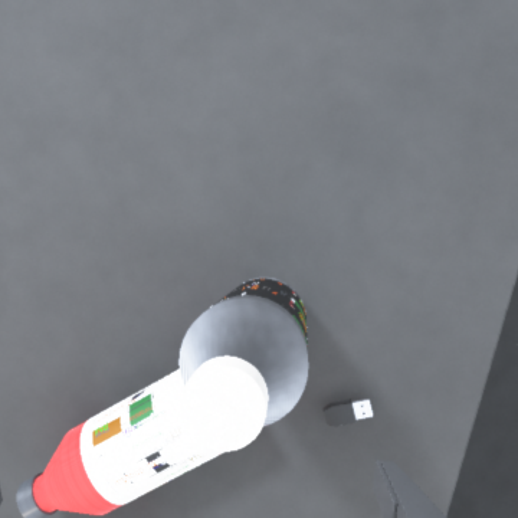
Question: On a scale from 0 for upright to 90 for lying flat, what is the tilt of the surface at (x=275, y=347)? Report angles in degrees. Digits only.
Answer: 24

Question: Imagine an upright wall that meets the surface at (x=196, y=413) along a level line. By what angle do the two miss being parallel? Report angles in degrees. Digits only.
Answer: 90

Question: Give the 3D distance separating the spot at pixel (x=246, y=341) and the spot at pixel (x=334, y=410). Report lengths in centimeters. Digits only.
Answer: 17.9

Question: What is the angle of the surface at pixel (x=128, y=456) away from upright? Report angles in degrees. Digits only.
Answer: 86

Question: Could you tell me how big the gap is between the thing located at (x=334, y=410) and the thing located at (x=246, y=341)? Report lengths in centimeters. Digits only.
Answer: 4.7

